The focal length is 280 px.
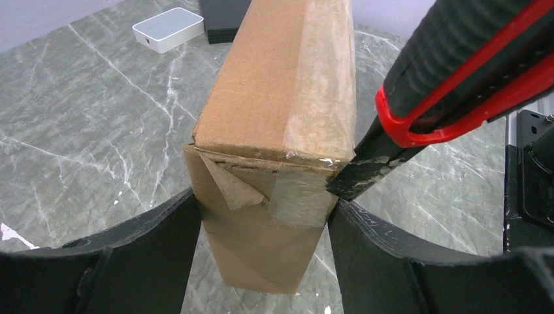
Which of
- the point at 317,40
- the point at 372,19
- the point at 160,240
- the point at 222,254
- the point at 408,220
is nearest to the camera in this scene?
the point at 160,240

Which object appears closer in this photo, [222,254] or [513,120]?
[222,254]

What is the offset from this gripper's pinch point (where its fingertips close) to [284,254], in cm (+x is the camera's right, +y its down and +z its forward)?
(1.1, 3.7, 1.2)

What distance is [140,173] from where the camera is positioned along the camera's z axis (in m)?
0.307

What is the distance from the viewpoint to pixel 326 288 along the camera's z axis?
0.246 m

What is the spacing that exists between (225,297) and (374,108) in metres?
0.311

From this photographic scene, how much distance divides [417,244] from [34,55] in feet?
1.848

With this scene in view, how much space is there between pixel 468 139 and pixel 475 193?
0.090 meters

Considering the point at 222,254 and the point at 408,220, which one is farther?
the point at 408,220

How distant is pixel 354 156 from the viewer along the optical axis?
0.294 ft

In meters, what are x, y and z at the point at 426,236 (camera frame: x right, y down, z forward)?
(0.152, 0.078, 0.283)

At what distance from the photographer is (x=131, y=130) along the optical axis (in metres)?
0.344

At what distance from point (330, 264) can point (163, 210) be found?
197mm

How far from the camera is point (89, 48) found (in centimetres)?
44.5

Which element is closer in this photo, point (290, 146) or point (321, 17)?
point (290, 146)

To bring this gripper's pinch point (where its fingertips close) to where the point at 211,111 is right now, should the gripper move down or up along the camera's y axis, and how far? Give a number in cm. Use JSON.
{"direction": "up", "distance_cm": 3.5}

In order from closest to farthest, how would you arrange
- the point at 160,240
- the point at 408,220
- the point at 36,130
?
the point at 160,240 < the point at 408,220 < the point at 36,130

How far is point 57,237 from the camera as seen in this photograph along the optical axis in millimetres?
257

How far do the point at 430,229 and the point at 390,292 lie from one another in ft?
0.853

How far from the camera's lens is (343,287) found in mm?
111

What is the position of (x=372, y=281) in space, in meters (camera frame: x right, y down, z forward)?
(0.027, 0.034, 0.079)

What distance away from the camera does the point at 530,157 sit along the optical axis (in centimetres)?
34.3

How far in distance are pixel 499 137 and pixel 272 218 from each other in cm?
40.3

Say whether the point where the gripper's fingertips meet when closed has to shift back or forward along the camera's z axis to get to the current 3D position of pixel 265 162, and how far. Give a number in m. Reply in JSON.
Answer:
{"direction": "back", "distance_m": 0.053}

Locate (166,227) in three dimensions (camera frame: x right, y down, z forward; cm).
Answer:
(-3.8, 2.4, 9.8)

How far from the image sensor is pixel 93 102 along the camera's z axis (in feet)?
1.214

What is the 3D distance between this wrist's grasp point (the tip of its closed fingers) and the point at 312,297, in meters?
0.141
